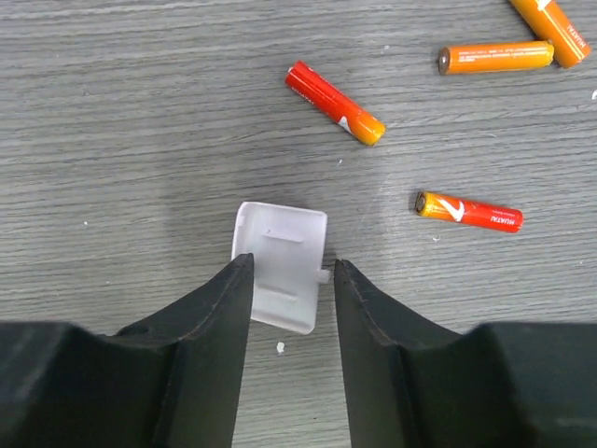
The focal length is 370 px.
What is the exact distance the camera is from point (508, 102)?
152 mm

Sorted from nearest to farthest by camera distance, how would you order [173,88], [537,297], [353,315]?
[353,315] → [173,88] → [537,297]

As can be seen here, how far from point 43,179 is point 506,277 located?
0.200 meters

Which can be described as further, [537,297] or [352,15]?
[537,297]

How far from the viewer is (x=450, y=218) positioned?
0.485 ft

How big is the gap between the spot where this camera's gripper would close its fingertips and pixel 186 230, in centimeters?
4.7

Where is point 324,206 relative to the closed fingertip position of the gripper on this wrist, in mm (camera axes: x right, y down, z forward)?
(13, -25, 3)

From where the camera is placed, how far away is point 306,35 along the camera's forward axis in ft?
0.471

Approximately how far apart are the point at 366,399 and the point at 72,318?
5.18 inches

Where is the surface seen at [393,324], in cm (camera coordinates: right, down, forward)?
(2.1, 2.3, 8.2)

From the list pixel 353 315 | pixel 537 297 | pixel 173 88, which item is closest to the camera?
pixel 353 315

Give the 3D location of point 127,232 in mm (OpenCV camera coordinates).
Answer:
(-70, 4, 148)

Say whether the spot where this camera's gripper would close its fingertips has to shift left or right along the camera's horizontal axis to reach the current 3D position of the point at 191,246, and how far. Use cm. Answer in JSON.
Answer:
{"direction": "left", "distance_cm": 4.2}

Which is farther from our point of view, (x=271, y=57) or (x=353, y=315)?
(x=271, y=57)

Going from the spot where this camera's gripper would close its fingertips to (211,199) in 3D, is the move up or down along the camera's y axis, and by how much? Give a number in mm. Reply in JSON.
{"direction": "up", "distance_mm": 28}

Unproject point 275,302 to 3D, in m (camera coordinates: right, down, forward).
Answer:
(-0.010, 0.032, 0.146)

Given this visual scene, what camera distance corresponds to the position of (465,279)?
16.1cm

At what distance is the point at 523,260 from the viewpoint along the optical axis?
0.531ft

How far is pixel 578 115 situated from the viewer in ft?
0.508

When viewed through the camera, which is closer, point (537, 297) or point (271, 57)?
point (271, 57)

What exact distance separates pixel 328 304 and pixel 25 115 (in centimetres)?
14.3

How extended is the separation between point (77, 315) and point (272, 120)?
0.114 meters

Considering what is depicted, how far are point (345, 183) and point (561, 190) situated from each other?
96 millimetres

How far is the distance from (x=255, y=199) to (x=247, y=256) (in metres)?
0.024

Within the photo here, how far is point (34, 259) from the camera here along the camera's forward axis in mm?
147

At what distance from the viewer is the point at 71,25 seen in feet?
0.450

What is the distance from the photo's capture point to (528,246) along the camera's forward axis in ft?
0.528
